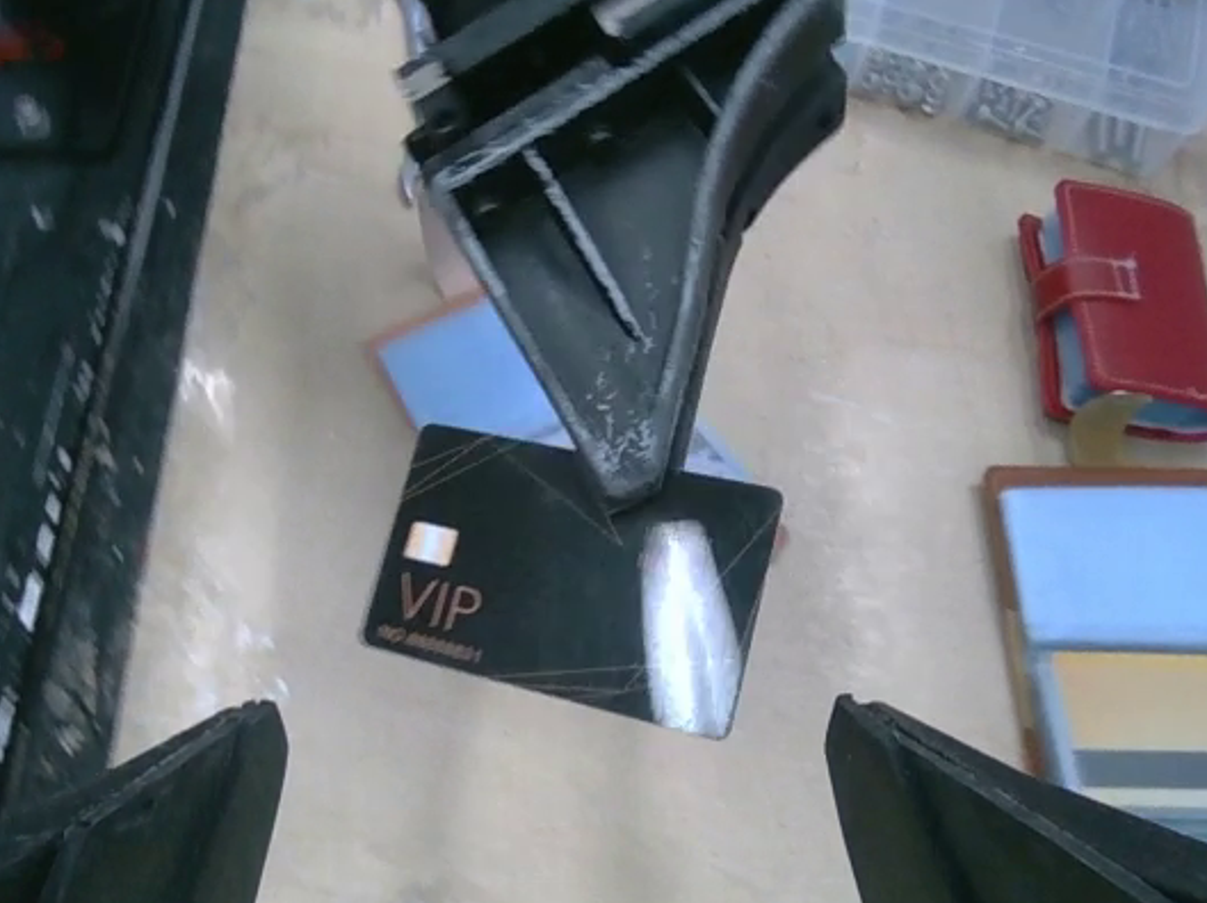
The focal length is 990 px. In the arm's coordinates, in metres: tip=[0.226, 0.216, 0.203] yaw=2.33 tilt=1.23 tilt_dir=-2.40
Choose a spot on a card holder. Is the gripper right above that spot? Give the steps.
Card holder: at (1112, 254)
Going straight down, the gripper lands at: (548, 834)
Error right in the picture ≈ 0.229 m
Error up in the picture ≈ 0.222 m
Picture right, in the arm's axes = (cos(yaw), sin(yaw)) = (cos(2.33), sin(2.33)) = (-0.688, 0.725)
Picture up, in the arm's axes = (-sin(yaw), cos(yaw)) = (-0.725, -0.688)
Move = error right × picture right + error up × picture up = 0.229 × (-0.688, 0.725) + 0.222 × (-0.725, -0.688) = (-0.319, 0.013) m
Target = tip + move = (0.226, 0.216) + (-0.319, 0.013) = (-0.093, 0.229) m
Distance to move = √((-0.319)² + 0.013²) = 0.319 m
Lined up (within 0.02 m)? 0.319 ≥ 0.02, so no
